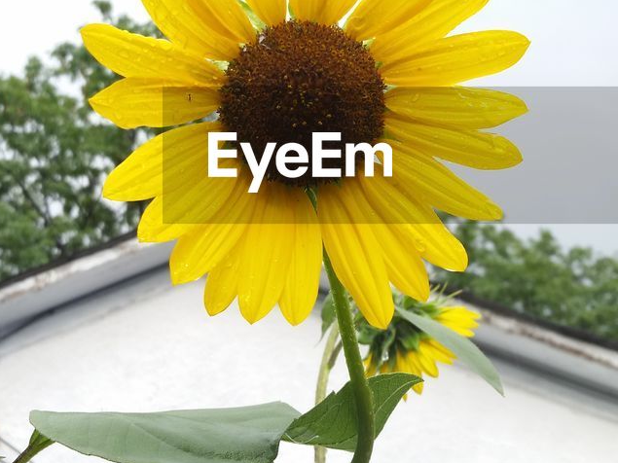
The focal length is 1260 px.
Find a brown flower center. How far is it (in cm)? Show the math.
Pixel: (302, 91)
Opposite edges: (220, 99), (381, 84)
Span in the image = sqrt((381 - 220)**2 + (99 - 84)**2) = 162 px
Physical span ~ 5.8 cm
Distance = focal length * physical span / span in the image = 1260 * 5.8 / 162 = 45.1 cm
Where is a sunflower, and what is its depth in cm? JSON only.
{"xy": [299, 97], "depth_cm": 44.5}
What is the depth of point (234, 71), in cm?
46.0
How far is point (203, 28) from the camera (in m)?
0.446
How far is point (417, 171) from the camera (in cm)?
44.1
